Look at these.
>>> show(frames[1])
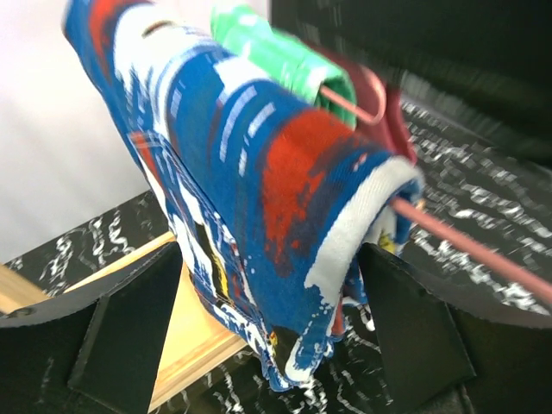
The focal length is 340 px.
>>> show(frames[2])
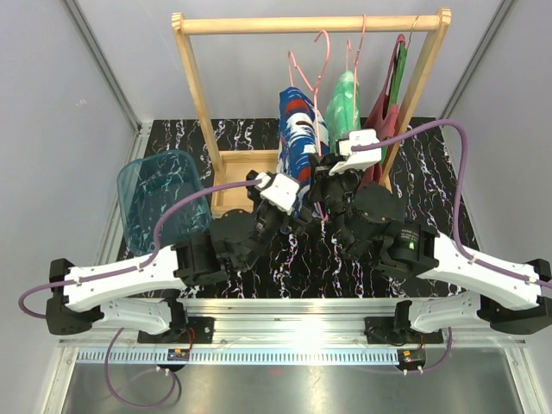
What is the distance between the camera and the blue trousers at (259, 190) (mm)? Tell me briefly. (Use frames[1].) Approximately 134 millimetres.
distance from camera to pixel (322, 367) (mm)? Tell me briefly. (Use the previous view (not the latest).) About 458 millimetres from the camera.
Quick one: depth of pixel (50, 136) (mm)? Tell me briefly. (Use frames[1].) Estimated at 592 millimetres.
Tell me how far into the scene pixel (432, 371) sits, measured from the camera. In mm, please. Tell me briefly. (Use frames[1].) About 87 millimetres.
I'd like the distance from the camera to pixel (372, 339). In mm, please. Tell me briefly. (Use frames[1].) That's 472 millimetres.
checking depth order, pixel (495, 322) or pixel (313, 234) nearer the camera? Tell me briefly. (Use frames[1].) Pixel (495, 322) is nearer the lens.
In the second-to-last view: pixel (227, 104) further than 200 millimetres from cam No
